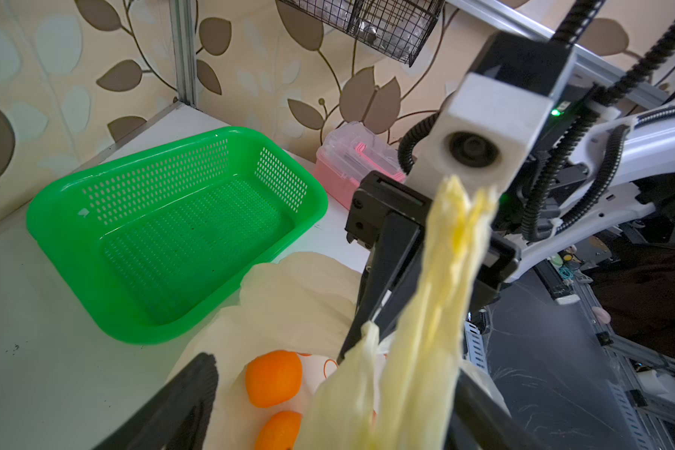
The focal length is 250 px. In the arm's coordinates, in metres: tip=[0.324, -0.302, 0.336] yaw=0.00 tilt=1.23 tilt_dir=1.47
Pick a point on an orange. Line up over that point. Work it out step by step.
Orange: pixel (278, 388)
Where the gripper would land: (257, 438)
Error right in the picture ~ 0.014 m
Error up in the picture ~ 0.043 m
Picture right, in the arm's axes = (cos(yaw), sin(yaw)) = (cos(0.00), sin(0.00)) = (1.000, 0.000)
Picture up, in the arm's axes = (-sin(yaw), cos(yaw)) = (0.000, 1.000)
Move = error right * picture right + error up * picture up = 0.014 * (1.000, 0.000) + 0.043 * (0.000, 1.000) = (0.014, 0.043) m
Goal = tip + move = (0.324, -0.302) + (0.014, 0.043) = (0.338, -0.259) m
Length of the move = sqrt(0.014**2 + 0.043**2) = 0.045 m
Already lined up (within 0.02 m)? 0.045 >= 0.02, so no
